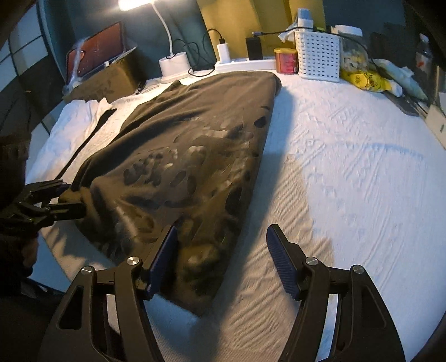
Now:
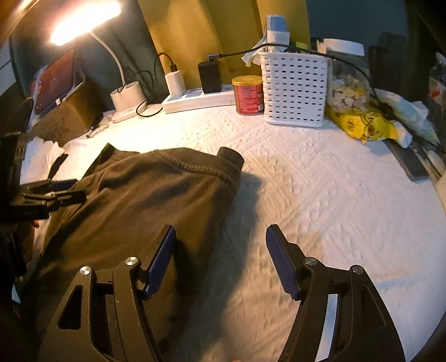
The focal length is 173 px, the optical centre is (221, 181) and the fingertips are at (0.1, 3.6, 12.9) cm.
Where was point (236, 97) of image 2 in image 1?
[277, 61]
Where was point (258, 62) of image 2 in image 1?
[292, 39]
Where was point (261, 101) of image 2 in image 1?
[296, 64]
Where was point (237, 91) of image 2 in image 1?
[279, 56]
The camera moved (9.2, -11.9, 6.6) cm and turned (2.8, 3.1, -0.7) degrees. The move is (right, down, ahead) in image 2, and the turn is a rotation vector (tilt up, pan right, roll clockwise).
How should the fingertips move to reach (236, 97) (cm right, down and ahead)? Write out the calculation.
Match in image 1: (277, 61)
Lens distortion: too large to triangulate
Depth by eye: about 26.6 cm
Right of the camera: about 2.5 cm
Down from the camera: about -14.3 cm
From the fingertips = (right, down, depth) - fingertips = (2.5, -14.3, 26.6) - (0.1, 3.6, 12.9) = (2.4, -17.9, 13.7) cm
Is that point where the fingertips would close? no
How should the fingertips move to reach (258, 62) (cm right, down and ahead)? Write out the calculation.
Match in image 1: (292, 39)
Lens distortion: too large to triangulate
Depth by eye: about 23.3 cm
Right of the camera: about 6.2 cm
Down from the camera: about -20.0 cm
From the fingertips = (right, down, depth) - fingertips = (6.2, -20.0, 23.3) - (0.1, 3.6, 12.9) = (6.1, -23.6, 10.4) cm
Is that point where the fingertips would close? no
